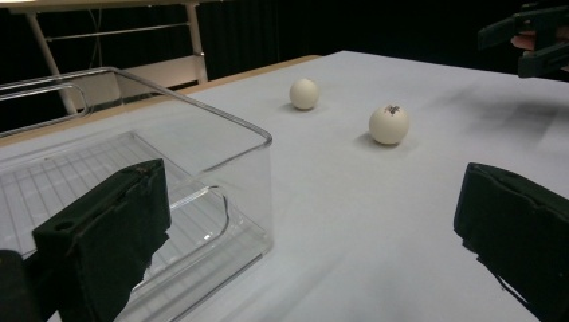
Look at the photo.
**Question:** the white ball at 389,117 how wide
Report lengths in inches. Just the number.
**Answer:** 1.5

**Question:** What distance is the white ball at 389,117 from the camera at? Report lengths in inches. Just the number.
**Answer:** 11.3

